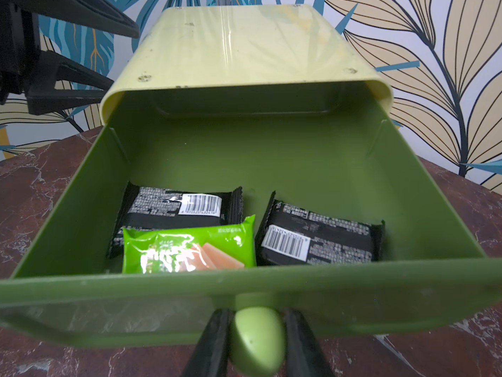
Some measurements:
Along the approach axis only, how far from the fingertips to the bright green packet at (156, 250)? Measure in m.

~0.033 meters

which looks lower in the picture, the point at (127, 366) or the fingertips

the point at (127, 366)

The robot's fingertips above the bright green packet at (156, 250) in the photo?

no

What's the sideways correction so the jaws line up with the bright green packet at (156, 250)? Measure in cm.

5.2 centimeters to the left

